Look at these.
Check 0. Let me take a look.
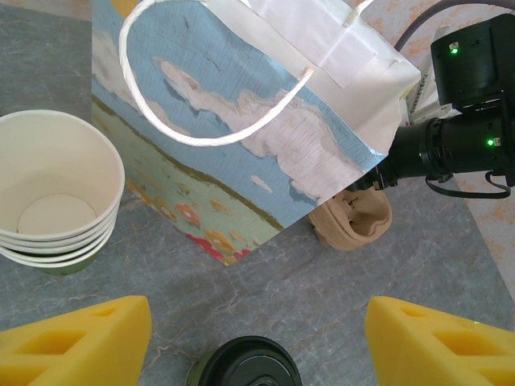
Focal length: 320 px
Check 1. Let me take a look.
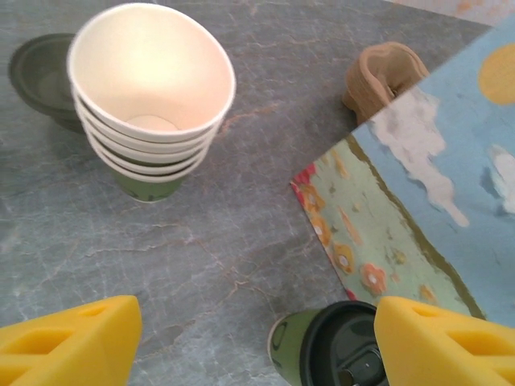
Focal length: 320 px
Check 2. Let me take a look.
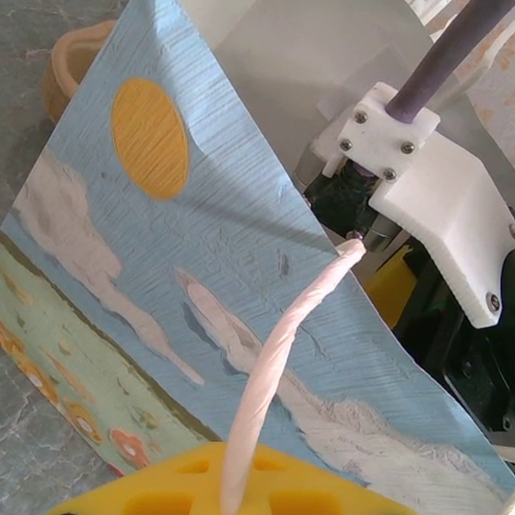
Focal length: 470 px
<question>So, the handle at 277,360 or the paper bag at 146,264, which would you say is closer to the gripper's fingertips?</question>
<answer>the handle</answer>
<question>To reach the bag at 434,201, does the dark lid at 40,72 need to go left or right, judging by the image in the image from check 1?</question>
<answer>right</answer>
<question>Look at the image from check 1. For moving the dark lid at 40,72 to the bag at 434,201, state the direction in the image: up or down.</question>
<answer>down</answer>
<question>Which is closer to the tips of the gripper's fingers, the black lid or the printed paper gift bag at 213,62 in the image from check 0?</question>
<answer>the printed paper gift bag</answer>
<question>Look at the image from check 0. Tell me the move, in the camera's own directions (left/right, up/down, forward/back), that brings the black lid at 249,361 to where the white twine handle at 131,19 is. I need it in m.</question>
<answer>0.047 metres to the left, 0.201 metres up, 0.116 metres back</answer>
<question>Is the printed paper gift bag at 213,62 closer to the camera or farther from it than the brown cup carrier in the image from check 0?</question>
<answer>closer</answer>
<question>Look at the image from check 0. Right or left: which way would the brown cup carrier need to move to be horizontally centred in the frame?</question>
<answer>left</answer>
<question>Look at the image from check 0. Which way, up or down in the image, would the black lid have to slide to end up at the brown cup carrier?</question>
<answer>up</answer>
